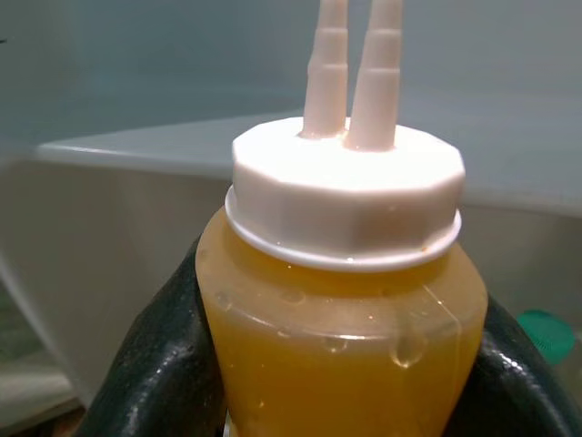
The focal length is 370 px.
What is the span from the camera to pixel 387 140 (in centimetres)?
6.0

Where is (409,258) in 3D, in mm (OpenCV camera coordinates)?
(19, 7, 58)

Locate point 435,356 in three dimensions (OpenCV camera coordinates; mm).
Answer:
(21, 21, 53)

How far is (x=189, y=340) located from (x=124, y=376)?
0.42 inches

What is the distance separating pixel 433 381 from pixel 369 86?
0.046m

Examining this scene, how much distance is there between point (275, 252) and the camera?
5.8cm

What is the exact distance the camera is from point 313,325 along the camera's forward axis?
0.052 meters

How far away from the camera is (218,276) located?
0.197 feet

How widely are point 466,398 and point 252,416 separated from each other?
35 millimetres

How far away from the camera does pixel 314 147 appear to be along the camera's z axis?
0.062 metres

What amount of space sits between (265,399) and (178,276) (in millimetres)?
25

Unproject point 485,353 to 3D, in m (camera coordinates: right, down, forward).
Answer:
(0.031, 0.022, 0.058)

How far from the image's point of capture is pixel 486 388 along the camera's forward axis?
0.190 feet

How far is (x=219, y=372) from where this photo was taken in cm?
6.1

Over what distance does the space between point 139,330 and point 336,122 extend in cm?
4.8

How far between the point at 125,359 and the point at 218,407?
1.8cm

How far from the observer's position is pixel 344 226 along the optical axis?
0.180ft

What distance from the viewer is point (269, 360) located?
5.4cm
